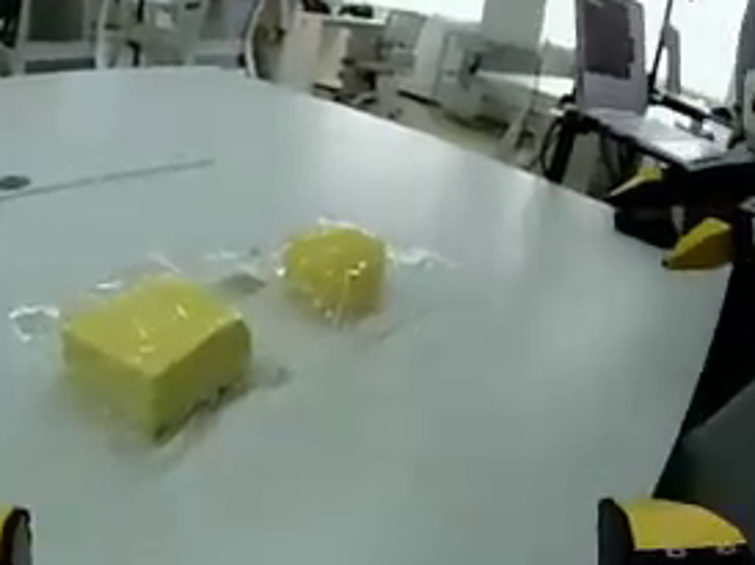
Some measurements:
How much jaw opening does the rounded block seen at <334, 271> require?
A: 24.4 centimetres
B: 13.8 centimetres
C: 4.4 centimetres
D: 7.8 centimetres
D
Is it the rounded block seen at <334, 271> or the square block seen at <158, 354> that's farther from the camera?
A: the rounded block
B: the square block
A
